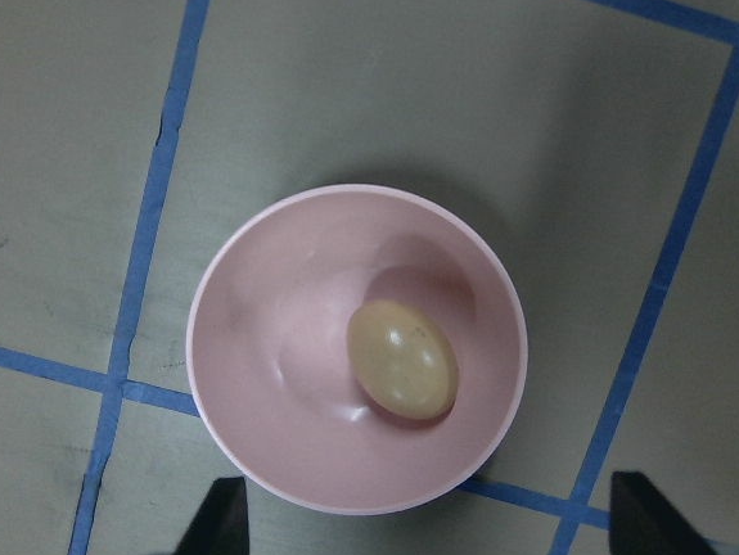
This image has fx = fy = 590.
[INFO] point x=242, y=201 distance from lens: 28 centimetres
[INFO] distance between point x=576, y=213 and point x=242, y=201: 16 centimetres
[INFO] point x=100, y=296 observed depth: 29 centimetres
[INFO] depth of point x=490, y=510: 30 centimetres
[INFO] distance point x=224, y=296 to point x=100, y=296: 8 centimetres
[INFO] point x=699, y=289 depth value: 28 centimetres
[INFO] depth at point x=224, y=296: 25 centimetres
